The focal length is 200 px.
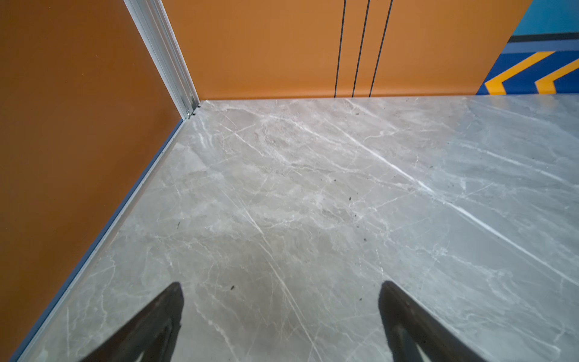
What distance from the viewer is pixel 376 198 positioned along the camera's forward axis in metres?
0.254

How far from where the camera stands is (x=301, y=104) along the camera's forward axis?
40.6cm

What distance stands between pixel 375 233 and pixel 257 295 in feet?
0.456

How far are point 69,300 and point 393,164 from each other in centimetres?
41.0

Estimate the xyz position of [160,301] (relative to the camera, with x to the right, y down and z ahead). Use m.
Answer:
(-0.047, 0.045, 0.078)

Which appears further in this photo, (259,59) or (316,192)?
(259,59)

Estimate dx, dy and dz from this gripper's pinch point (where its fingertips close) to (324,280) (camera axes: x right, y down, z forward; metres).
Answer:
(0.042, 0.044, 0.107)

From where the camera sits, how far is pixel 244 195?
27.7cm

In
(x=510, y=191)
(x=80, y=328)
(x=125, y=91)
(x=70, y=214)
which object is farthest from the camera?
(x=125, y=91)

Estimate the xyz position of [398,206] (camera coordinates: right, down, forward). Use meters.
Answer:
(0.139, 0.032, 0.244)

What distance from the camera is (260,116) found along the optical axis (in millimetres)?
392

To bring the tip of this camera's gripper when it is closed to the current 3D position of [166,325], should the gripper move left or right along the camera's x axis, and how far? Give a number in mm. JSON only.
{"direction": "left", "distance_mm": 45}

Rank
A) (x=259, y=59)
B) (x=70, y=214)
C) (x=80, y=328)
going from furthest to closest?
(x=259, y=59) → (x=70, y=214) → (x=80, y=328)

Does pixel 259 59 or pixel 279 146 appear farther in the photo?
pixel 259 59

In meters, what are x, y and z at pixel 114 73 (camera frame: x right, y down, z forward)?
(-0.268, -0.155, 0.323)

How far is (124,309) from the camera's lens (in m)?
0.201

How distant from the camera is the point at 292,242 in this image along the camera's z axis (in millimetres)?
228

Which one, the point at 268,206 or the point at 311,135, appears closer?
the point at 268,206

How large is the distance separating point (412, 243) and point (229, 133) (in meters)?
0.314

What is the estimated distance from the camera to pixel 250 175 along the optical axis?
0.299 metres

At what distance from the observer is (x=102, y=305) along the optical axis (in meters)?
0.205

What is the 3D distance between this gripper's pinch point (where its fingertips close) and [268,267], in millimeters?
126

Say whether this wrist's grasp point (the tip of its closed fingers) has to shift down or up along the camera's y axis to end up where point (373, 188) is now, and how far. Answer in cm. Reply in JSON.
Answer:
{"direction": "up", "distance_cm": 3.8}

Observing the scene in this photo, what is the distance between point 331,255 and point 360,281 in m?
0.035

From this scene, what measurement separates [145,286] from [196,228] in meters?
0.072

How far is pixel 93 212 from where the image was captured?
30.0 centimetres

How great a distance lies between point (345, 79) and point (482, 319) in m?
0.393
